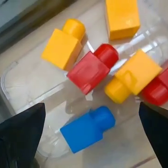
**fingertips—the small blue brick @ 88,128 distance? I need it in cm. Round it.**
7 cm

